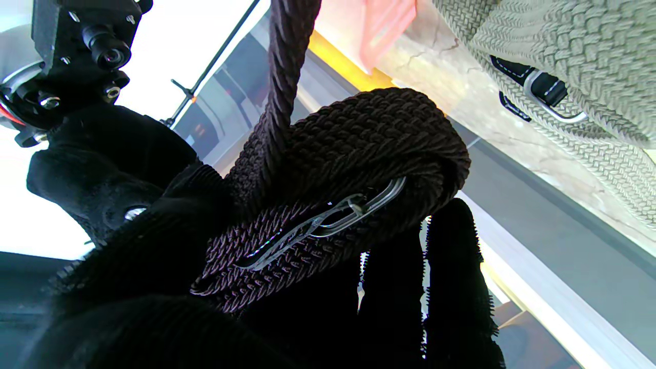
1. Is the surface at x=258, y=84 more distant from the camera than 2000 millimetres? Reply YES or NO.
NO
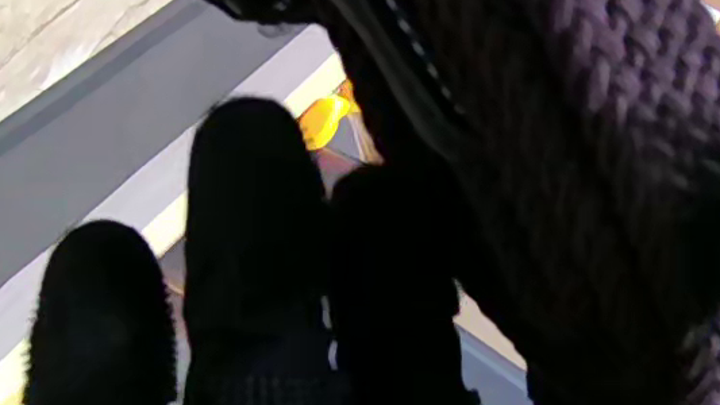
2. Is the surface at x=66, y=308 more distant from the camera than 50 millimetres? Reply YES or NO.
YES
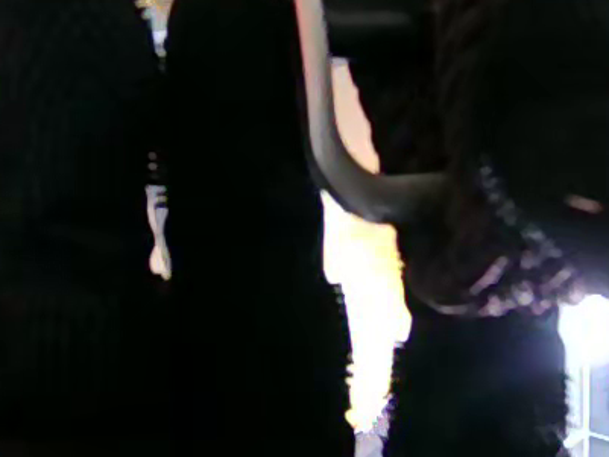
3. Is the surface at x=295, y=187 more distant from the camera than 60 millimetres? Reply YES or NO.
YES
